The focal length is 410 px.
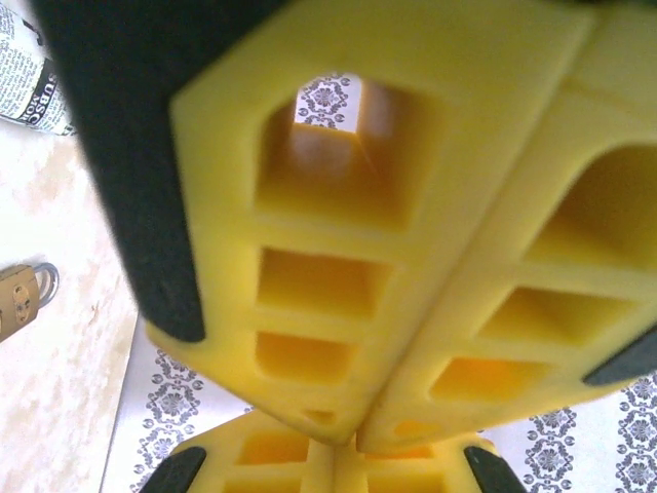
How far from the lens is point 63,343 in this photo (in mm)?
390

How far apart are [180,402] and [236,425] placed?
54.6cm

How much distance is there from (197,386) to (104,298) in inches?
7.17

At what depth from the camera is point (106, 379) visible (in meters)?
0.491

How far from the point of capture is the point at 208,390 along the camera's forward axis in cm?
55.7

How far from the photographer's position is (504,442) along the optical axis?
0.558 metres

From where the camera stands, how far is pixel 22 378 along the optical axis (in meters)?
0.341

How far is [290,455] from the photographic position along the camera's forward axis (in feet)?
0.238

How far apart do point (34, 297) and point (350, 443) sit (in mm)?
344

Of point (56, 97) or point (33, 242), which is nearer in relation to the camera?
point (56, 97)

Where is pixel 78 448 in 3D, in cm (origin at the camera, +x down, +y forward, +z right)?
(22.3, 45.1, -28.3)

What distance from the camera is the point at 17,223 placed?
30.7 centimetres

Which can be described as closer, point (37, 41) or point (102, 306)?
point (37, 41)

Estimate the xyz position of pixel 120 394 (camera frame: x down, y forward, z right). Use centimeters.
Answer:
(19.3, 53.7, -27.9)

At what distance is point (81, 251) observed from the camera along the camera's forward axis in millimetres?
397

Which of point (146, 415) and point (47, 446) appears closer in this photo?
point (47, 446)

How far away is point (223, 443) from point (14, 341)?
14.00 inches
